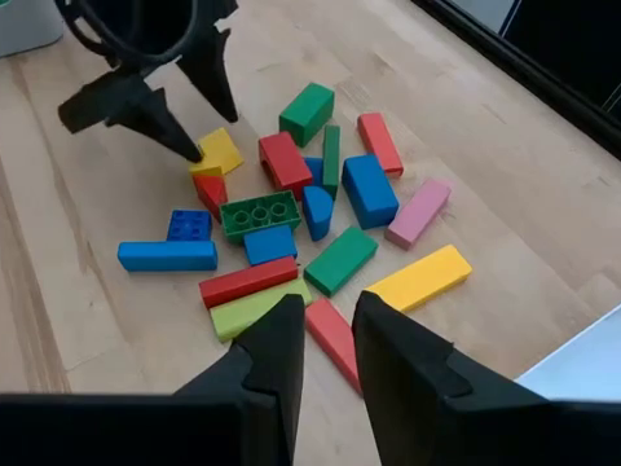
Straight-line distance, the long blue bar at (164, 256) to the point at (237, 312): 3 inches.
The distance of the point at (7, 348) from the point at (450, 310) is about 14 inches.
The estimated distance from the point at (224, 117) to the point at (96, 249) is 7 inches.
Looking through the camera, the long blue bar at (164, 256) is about 13 inches away.
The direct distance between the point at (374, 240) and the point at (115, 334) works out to 9 inches.
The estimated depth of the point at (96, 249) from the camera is 14 inches.
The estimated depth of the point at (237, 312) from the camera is 12 inches.
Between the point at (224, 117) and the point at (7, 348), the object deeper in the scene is the point at (224, 117).
